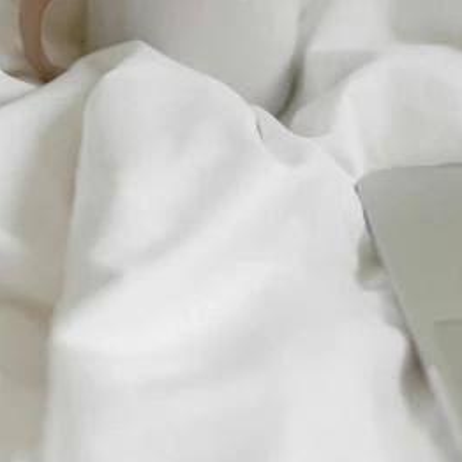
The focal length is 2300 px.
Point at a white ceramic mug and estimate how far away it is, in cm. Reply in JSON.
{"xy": [182, 25], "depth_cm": 92.9}
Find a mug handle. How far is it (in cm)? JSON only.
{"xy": [37, 14], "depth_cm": 95.0}
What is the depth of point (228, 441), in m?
0.79
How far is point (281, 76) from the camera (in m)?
0.96
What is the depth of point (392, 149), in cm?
94.3
